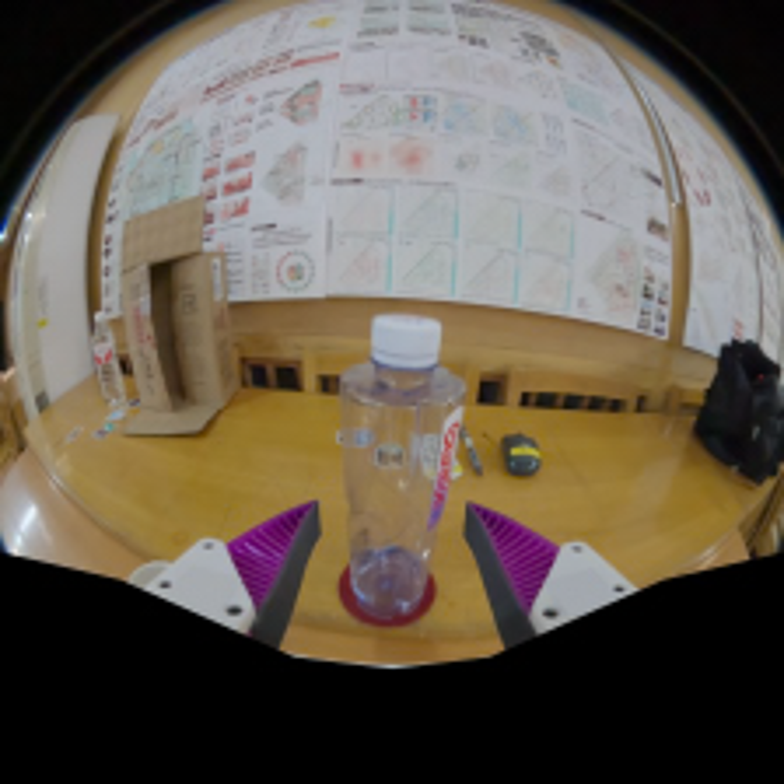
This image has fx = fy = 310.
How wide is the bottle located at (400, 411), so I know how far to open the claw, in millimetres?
54 millimetres
